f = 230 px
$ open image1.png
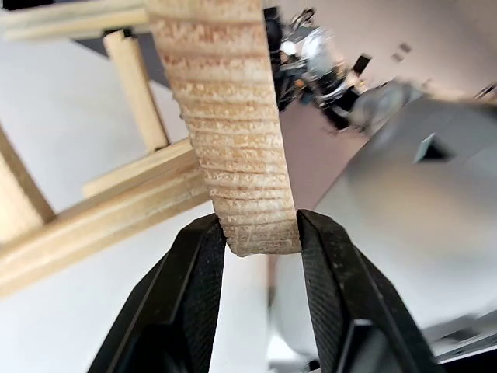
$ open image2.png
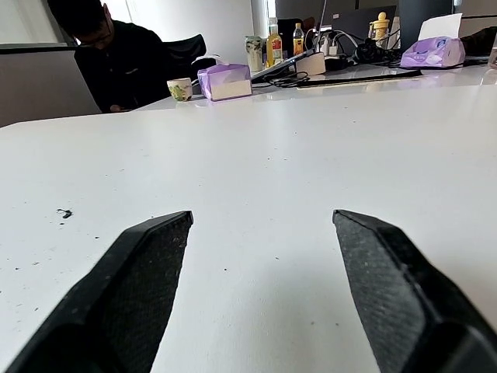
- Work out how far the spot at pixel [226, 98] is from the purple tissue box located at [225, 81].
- 5.9 centimetres
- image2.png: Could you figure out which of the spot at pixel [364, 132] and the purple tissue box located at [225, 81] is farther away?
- the purple tissue box located at [225, 81]
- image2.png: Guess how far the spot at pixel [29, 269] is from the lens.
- 14.2 centimetres
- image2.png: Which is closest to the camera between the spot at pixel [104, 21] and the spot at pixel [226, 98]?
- the spot at pixel [226, 98]
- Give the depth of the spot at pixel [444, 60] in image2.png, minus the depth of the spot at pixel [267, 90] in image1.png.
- 57.5 centimetres
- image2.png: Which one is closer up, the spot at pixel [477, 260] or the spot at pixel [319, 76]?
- the spot at pixel [477, 260]
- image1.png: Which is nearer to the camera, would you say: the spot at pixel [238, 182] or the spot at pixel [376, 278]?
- the spot at pixel [376, 278]
